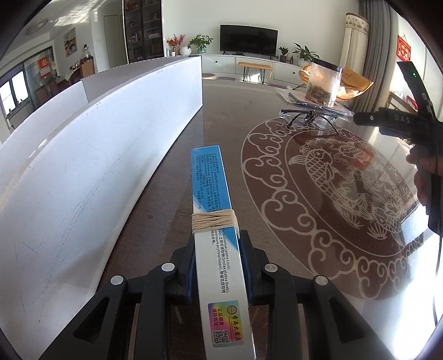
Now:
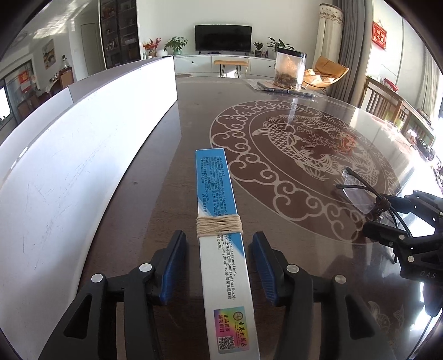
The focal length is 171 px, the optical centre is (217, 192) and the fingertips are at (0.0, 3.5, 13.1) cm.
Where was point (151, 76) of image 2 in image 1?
[176, 77]
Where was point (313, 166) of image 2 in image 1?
[349, 210]
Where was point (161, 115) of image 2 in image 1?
[185, 124]
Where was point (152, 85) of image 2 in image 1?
[175, 90]
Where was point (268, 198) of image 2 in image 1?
[304, 253]
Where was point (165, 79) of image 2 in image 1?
[191, 82]
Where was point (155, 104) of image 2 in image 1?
[178, 112]
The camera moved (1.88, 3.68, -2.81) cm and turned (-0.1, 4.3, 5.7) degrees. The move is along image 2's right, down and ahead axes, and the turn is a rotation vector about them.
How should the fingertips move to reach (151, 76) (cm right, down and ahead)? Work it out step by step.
Same point in image 1: (176, 77)
Lens distortion: too large to triangulate
Depth by eye ≈ 18.5 cm
Right of the camera ≈ -9.2 cm
Down from the camera ≈ -16.2 cm
From the fingertips = (right, down, depth) - fingertips = (-9.2, -16.2, 18.5) - (0.0, 3.5, 13.1) = (-9.2, -19.7, 5.4) cm
Between the fingers? no
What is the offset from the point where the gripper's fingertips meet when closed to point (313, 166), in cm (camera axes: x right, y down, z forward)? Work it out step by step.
Same point in image 1: (349, 210)
Lens distortion: too large to triangulate
Depth by eye ≈ 18.5 cm
Right of the camera ≈ 11.8 cm
Down from the camera ≈ -3.2 cm
From the fingertips = (right, down, depth) - fingertips = (11.8, -3.2, 18.5) - (0.0, 3.5, 13.1) = (11.8, -6.7, 5.4) cm
Between the fingers? no
